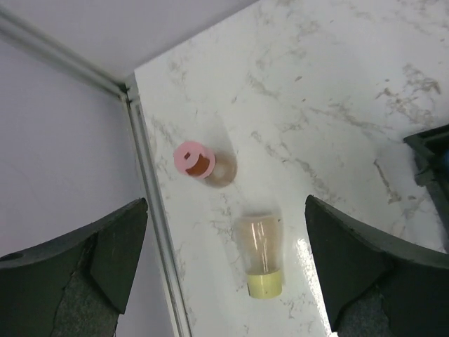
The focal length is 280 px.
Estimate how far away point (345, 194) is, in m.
0.389
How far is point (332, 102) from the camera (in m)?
0.415
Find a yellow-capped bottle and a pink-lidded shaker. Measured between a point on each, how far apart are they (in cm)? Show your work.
Yellow-capped bottle: at (259, 256), depth: about 37.4 cm
Pink-lidded shaker: at (203, 163), depth: about 36.1 cm
Offset in the image plane: about 14.7 cm
Depth offset = 37.4 - 36.1 = 1.3 cm
Distance = sqrt(offset in the image plane^2 + depth offset^2) = sqrt(14.7^2 + 1.3^2) = 14.8 cm
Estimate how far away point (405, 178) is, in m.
0.366
